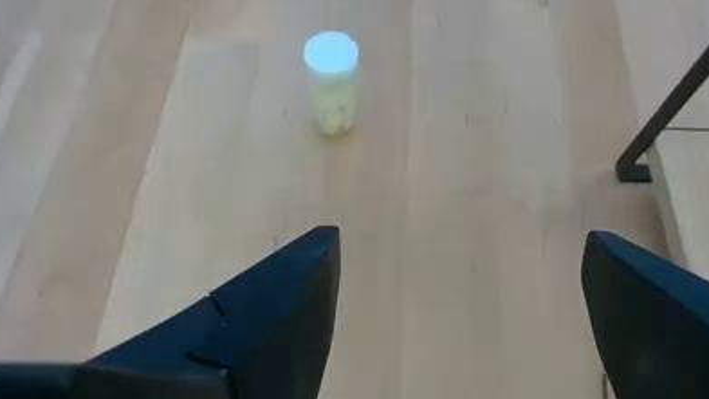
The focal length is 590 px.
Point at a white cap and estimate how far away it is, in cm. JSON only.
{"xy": [331, 49], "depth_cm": 28.9}
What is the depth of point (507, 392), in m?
0.27
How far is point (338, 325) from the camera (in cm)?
28.2
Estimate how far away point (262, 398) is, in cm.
6.4
